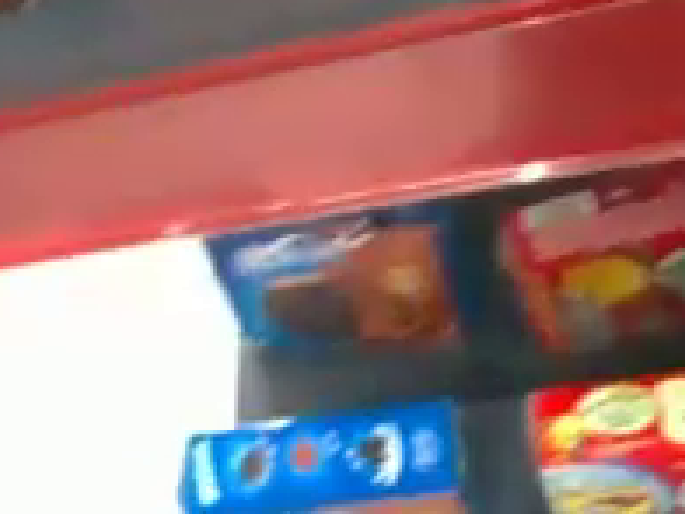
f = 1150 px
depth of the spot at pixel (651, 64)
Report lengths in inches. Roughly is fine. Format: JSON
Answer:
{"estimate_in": 9}
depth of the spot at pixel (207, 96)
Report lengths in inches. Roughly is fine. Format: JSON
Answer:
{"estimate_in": 10}
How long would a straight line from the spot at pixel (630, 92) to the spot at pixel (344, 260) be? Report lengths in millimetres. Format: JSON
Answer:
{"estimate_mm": 335}
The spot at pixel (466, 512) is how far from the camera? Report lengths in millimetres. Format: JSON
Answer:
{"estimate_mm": 520}
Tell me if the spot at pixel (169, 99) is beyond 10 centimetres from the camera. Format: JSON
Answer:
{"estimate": true}
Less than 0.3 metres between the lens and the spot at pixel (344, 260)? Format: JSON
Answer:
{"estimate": false}
